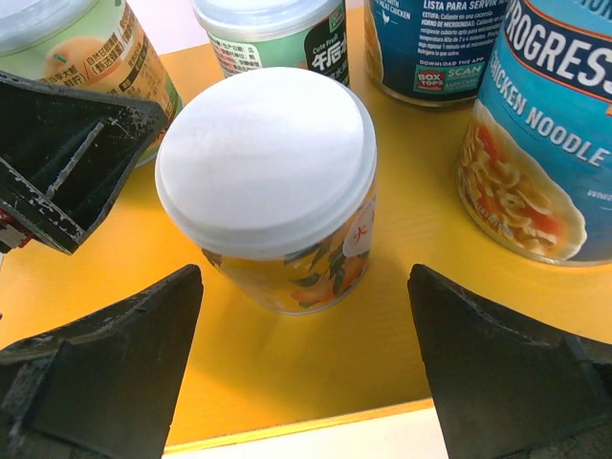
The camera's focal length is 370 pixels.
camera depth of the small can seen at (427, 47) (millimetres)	168
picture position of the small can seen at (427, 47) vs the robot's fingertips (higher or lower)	higher
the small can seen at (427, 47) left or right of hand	right
